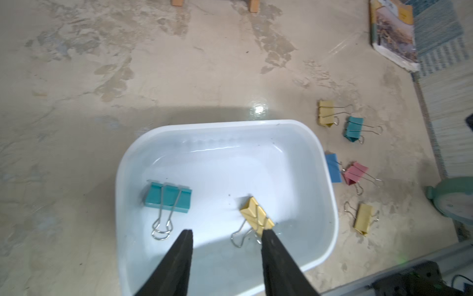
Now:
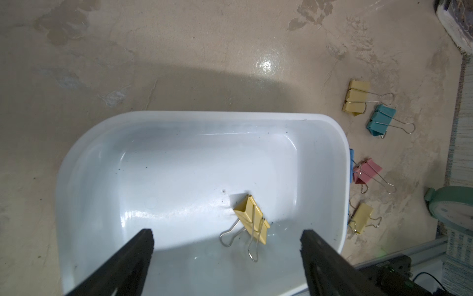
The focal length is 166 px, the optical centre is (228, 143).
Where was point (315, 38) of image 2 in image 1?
[283, 76]
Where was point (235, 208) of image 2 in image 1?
[240, 209]
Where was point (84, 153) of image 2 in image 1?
[134, 153]
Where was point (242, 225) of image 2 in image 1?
[250, 226]
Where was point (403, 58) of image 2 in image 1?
[358, 81]
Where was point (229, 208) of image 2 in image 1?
[235, 209]
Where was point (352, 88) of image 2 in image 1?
[321, 106]
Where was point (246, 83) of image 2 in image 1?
[236, 112]
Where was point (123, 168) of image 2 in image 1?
[150, 179]
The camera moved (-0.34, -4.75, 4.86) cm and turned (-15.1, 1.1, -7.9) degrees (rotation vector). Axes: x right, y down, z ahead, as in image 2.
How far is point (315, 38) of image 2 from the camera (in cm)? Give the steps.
In image 1: (283, 76)
Lens distortion: small, but non-square pixels can throw off triangulation
Depth ~ 24.4 cm
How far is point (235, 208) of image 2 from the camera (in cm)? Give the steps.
In image 1: (240, 209)
Lens distortion: small
With the camera's turn undone = (240, 209) rotated by (15.1, -1.1, 7.9) degrees = (230, 163)
Parallax in y = 163 - 208 = -45 px
Pixels from centre = 163 - 143 = 20 px
Depth = (focal length * move down - pixels from centre * move ahead) / parallax = (166 * (-4.75) - 20 * 4.86) / (-45) = (-788.5 - 97.2) / (-45) = -885.7 / (-45) = 19.7 cm
